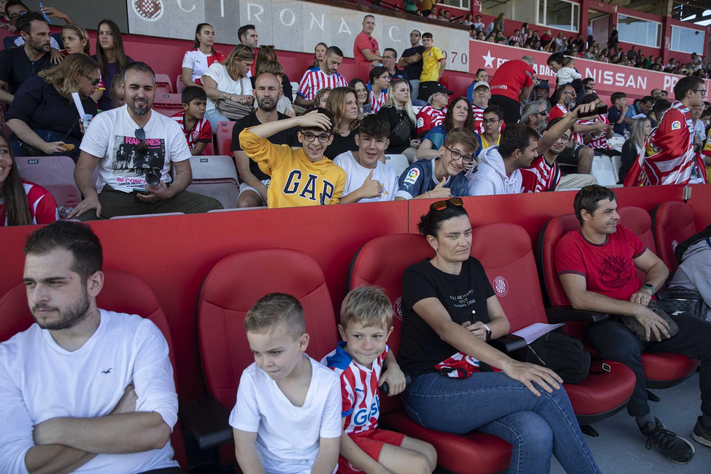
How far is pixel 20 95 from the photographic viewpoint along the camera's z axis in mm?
3047

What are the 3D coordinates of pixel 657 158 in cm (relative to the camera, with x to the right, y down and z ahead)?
(263, -68, 414)

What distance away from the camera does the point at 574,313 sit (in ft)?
7.79

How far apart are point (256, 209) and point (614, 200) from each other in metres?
1.95

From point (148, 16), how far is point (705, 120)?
8.99 metres

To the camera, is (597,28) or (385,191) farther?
(597,28)

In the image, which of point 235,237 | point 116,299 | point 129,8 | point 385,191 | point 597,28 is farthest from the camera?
point 597,28

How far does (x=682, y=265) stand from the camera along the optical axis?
9.49ft

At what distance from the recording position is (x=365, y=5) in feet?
29.5

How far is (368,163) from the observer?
2961 mm

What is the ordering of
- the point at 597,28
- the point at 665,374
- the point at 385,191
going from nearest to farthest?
the point at 665,374, the point at 385,191, the point at 597,28

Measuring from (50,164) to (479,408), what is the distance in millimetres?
2807

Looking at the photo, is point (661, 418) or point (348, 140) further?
point (348, 140)

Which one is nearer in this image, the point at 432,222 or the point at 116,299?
the point at 116,299

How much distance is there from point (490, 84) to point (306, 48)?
3383 mm

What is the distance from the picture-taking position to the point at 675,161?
4051 millimetres

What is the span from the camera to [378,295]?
168 cm

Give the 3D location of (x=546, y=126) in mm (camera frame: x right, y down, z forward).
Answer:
(2172, -1255, 5391)

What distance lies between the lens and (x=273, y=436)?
56.6 inches

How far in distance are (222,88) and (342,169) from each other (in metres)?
2.47

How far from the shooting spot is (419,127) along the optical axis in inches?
201

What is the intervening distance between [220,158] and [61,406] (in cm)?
266

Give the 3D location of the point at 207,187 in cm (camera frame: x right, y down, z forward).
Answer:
(-112, -37, 358)
